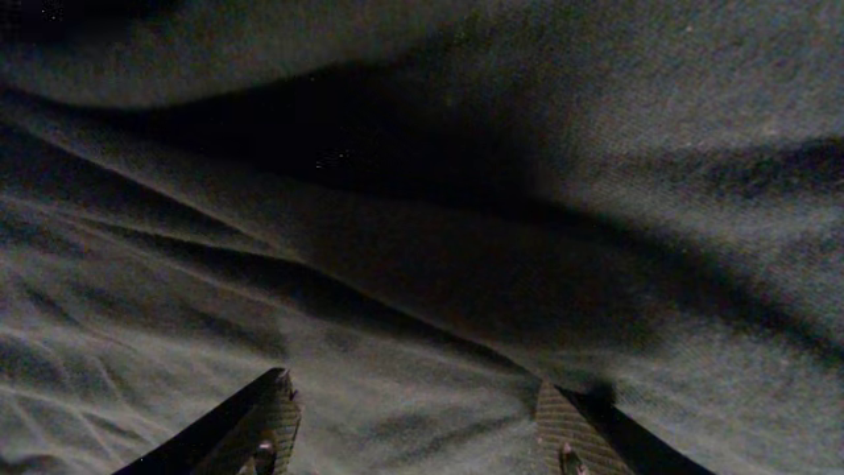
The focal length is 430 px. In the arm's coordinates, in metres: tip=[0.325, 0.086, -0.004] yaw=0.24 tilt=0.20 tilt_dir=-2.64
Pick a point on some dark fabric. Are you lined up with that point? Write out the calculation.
Dark fabric: at (438, 202)
Where the gripper would land: (422, 374)
Gap right in the picture ≈ 0.002 m
Gap up in the picture ≈ 0.044 m
Picture right, in the arm's axes = (cos(yaw), sin(yaw)) = (cos(0.24), sin(0.24)) = (0.971, 0.238)
Picture up, in the arm's axes = (-sin(yaw), cos(yaw)) = (-0.238, 0.971)
Move = gap right × picture right + gap up × picture up = 0.002 × (0.971, 0.238) + 0.044 × (-0.238, 0.971) = (-0.009, 0.043) m
Goal = tip + move = (0.325, 0.086) + (-0.009, 0.043) = (0.316, 0.129) m
Length of the move = √((-0.009)² + 0.043²) = 0.044 m
Lined up (within 0.02 m)? 0.044 ≥ 0.02, so no
